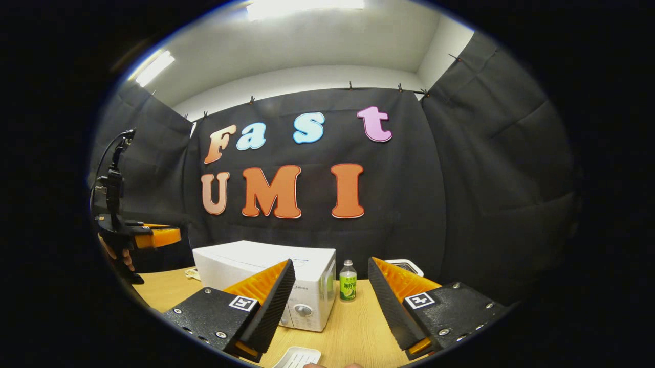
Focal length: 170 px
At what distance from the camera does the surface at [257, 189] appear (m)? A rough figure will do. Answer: 0.83 m
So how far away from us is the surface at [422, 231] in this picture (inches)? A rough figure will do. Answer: 27 in
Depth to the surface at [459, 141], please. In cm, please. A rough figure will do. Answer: 60 cm
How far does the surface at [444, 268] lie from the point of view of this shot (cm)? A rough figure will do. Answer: 58 cm
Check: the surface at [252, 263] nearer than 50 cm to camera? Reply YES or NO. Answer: YES
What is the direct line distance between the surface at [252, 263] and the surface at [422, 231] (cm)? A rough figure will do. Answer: 75 cm
